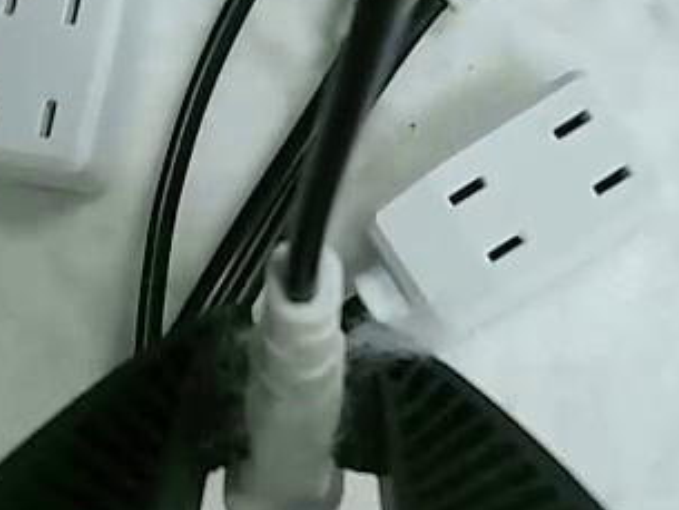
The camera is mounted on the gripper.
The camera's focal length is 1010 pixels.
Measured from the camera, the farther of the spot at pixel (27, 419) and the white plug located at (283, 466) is the spot at pixel (27, 419).
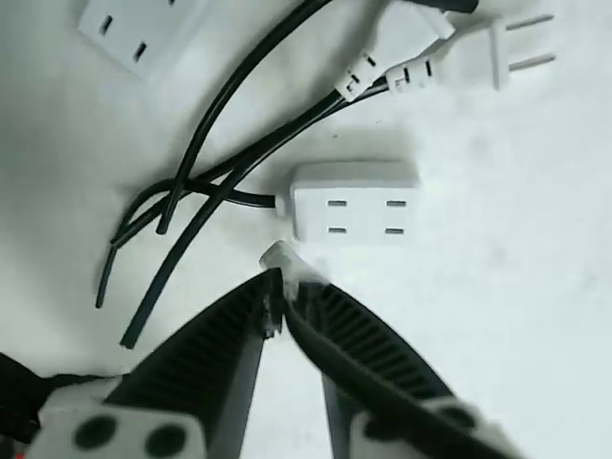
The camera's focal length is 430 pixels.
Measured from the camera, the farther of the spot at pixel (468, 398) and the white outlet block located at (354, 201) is the spot at pixel (468, 398).
